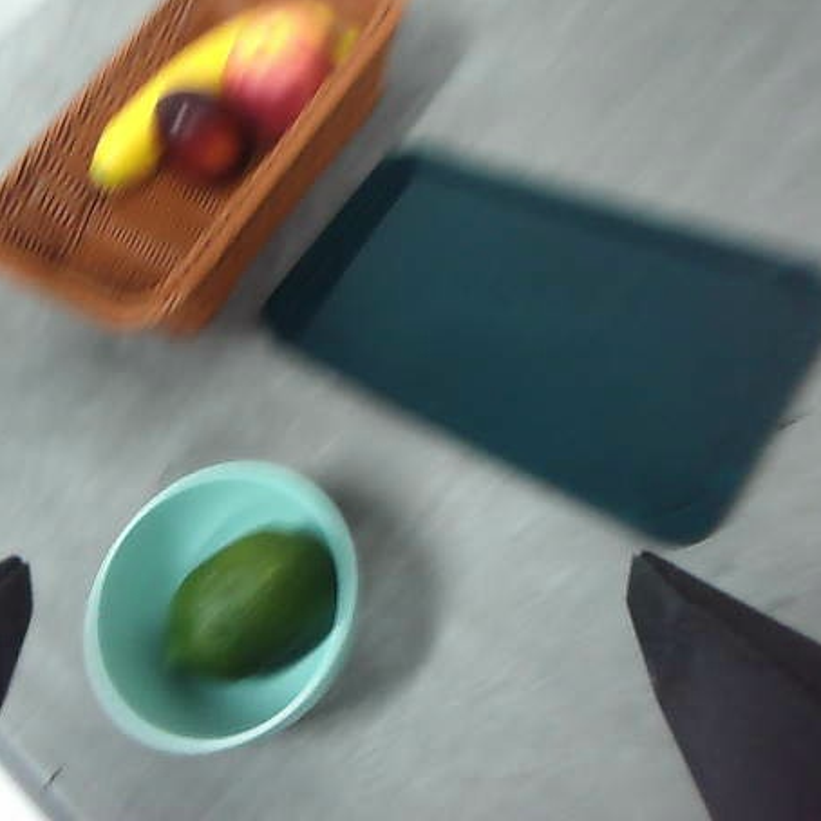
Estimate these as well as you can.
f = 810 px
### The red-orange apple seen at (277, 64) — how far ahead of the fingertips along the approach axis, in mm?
437 millimetres

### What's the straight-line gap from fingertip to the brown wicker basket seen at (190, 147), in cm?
44.3 centimetres

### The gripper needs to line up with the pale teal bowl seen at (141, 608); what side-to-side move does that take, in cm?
Left 8.6 centimetres

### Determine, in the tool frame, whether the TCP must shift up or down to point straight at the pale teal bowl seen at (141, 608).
Down

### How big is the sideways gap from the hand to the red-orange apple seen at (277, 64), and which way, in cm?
Left 3.2 centimetres

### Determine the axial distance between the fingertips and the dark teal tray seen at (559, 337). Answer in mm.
297 millimetres

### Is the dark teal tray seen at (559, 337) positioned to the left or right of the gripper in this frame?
Right

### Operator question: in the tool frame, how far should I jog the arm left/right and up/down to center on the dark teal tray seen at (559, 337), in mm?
Right 119 millimetres, down 57 millimetres

